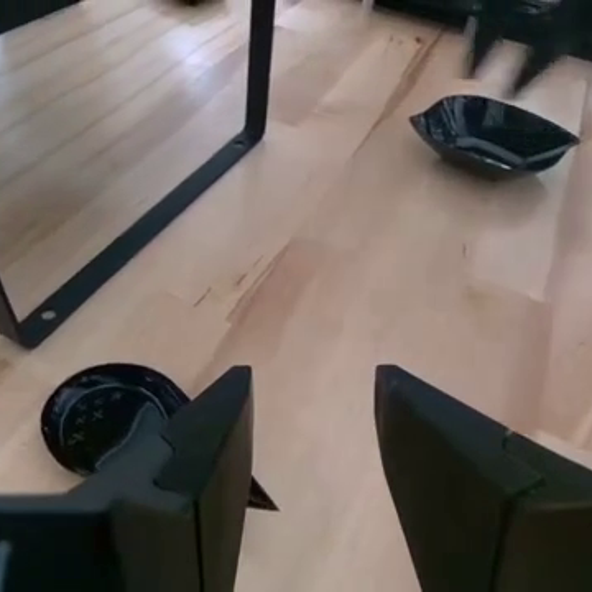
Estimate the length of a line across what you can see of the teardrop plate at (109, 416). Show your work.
True size ≈ 4.9 cm
Opposite edges: (49, 447), (162, 374)
Apparent size = √((162 − 49)² + (447 − 374)²) = 135 px
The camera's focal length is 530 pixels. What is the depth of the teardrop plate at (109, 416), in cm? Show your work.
Distance = focal length × true size ÷ apparent size = 530 × 4.9 ÷ 135 = 19.2 cm
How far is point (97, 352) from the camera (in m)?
0.235
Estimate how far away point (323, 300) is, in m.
0.268
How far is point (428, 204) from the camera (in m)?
0.328
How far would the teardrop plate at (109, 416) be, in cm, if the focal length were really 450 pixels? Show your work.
Distance = focal length × true size ÷ apparent size = 450 × 4.9 ÷ 135 = 16.3 cm
